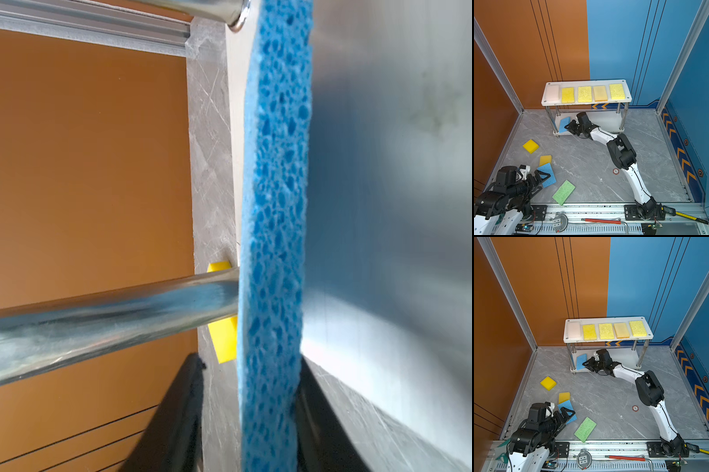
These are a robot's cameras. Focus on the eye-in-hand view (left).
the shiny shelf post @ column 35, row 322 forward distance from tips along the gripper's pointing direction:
2.8 cm
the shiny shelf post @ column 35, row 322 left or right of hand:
left
